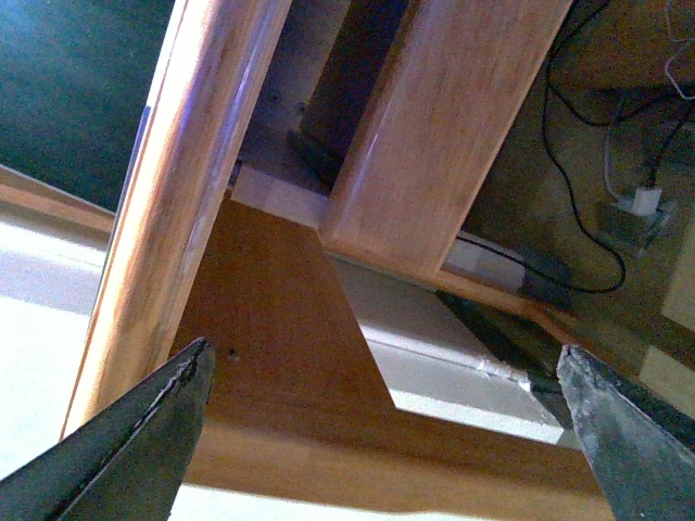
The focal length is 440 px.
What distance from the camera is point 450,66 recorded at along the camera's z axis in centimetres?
13.3

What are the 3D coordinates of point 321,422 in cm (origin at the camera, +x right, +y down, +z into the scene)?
(-1.2, 7.6, 20.9)

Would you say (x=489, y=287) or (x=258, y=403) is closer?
(x=258, y=403)

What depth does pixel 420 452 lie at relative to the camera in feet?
0.730

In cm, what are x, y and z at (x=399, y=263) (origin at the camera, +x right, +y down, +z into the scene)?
(1.8, -0.1, 14.8)

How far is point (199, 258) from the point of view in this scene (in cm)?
13.6

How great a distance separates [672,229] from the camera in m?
0.700

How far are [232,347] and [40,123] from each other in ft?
0.925

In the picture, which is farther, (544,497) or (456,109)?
(544,497)

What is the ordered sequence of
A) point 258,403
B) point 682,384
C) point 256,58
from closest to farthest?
point 256,58
point 258,403
point 682,384

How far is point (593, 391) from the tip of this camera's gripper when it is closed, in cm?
4.4

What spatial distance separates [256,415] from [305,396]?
0.111 feet

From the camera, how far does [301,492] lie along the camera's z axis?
20.1cm

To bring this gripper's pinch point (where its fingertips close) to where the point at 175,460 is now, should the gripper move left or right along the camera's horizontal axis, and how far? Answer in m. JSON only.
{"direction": "left", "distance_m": 0.042}

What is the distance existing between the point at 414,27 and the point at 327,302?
0.235 m

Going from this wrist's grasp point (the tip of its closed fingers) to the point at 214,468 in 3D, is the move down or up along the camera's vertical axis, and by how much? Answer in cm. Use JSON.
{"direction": "down", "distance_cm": 6.5}

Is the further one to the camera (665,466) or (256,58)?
(256,58)

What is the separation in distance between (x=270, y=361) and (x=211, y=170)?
0.450 ft

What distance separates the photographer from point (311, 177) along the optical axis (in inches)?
6.25

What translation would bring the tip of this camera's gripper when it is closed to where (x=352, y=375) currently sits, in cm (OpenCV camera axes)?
(-0.6, 4.4, 15.9)

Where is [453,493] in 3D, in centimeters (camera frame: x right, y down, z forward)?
(5.6, 11.9, 22.6)

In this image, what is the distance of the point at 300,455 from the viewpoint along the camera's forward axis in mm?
194

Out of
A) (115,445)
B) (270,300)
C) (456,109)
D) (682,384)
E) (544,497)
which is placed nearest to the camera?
(115,445)

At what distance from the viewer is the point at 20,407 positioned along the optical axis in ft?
1.456

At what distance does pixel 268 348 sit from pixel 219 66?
6.50 inches

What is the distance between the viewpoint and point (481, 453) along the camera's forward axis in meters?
0.246

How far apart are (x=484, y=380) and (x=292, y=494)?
0.544 meters
